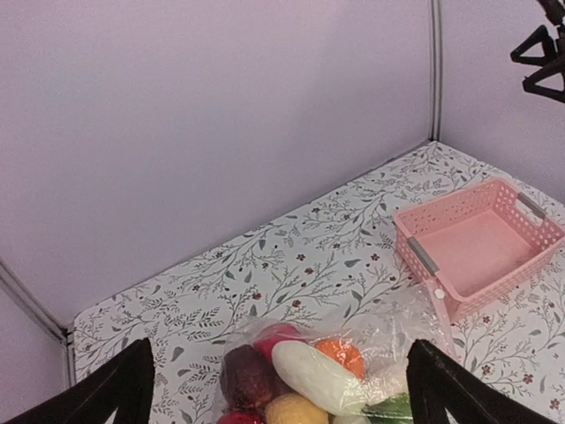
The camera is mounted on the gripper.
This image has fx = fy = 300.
The camera is separated from the surface at (254,33) by 48 centimeters.
The surface at (506,109) sits 63 centimeters from the camera.
In camera coordinates, the surface at (457,238) has a depth of 52 centimeters.
The camera is separated from the surface at (79,335) by 49 centimeters.
The surface at (85,266) is at a depth of 51 centimeters.
The picture puts the surface at (83,124) at a depth of 41 centimeters.
Between the surface at (83,124) and the surface at (506,109), the distance is 97 centimeters.
The camera depth at the surface at (40,365) is 39 centimeters.
